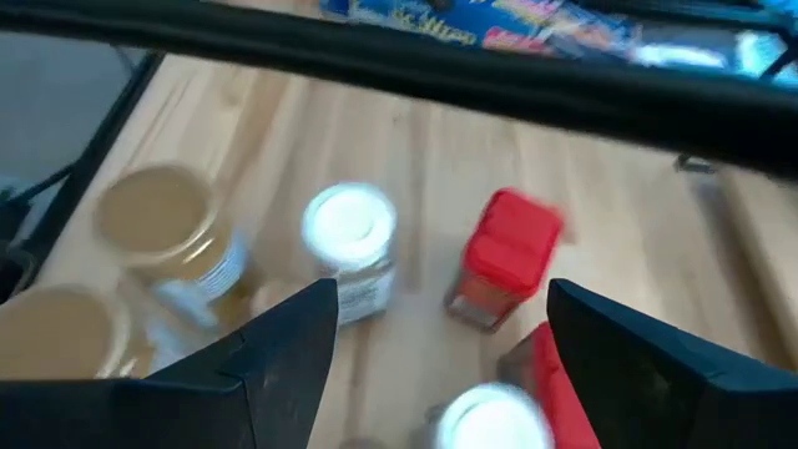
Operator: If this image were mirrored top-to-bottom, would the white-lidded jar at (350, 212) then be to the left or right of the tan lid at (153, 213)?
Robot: right
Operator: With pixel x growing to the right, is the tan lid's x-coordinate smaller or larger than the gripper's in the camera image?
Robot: smaller
